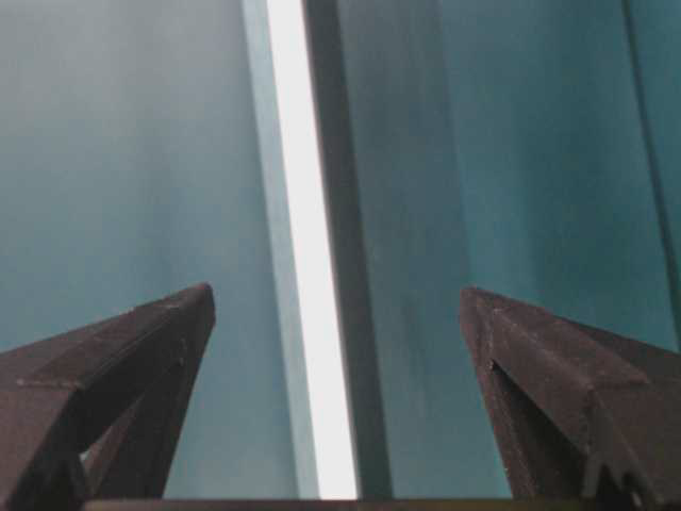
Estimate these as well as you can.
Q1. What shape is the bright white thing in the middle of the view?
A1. It is a long, narrow, straight strip.

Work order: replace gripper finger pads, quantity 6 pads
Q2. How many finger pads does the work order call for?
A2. 6 pads

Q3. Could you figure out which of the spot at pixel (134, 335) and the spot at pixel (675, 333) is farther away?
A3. The spot at pixel (675, 333).

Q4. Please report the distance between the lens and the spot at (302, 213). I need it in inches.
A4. Approx. 13.6 in.

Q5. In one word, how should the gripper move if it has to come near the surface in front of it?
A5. Slowly

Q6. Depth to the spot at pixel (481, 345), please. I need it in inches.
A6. Approx. 5.7 in.

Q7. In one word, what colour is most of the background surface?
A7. Teal

